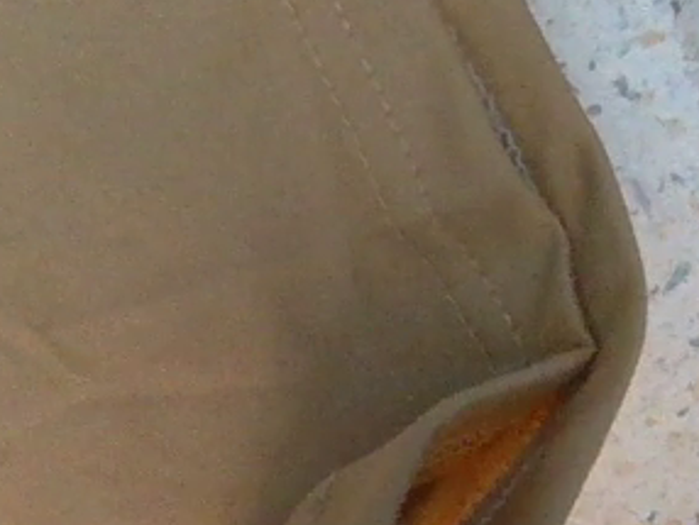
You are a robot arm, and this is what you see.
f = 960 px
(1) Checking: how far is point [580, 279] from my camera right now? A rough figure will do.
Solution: The camera is 0.13 metres from point [580, 279].
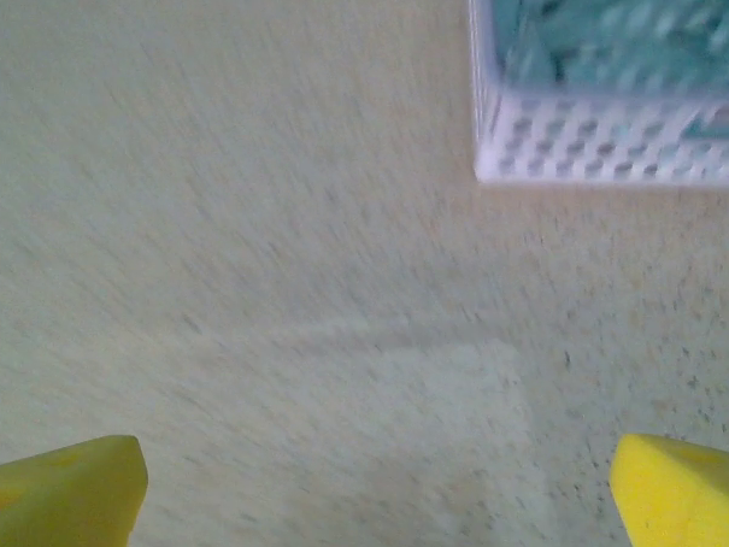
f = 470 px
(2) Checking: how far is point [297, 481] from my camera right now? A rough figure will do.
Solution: The camera is 0.21 metres from point [297, 481].
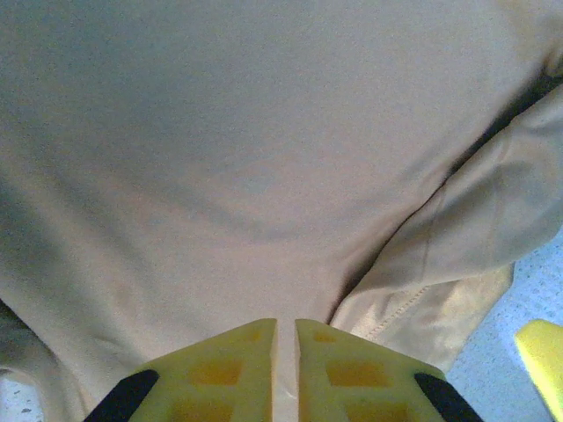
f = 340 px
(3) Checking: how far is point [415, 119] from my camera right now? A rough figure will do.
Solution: The camera is 0.15 metres from point [415, 119].
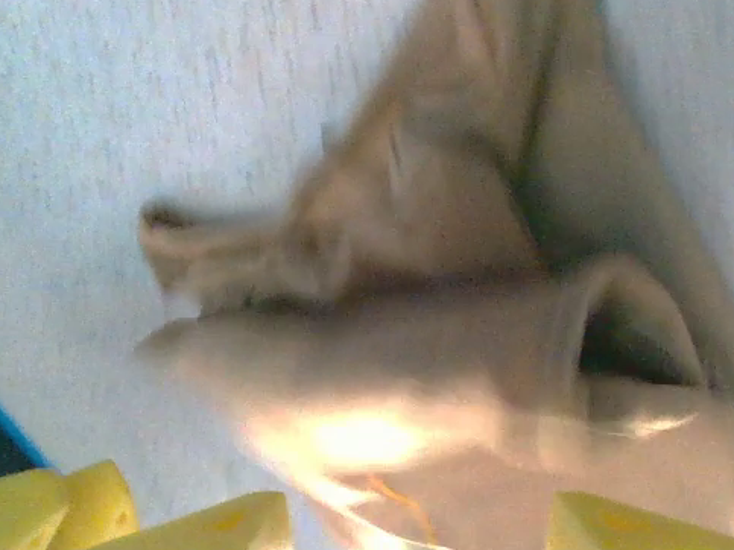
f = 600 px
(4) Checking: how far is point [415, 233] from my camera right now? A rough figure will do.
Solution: The camera is 0.18 metres from point [415, 233].
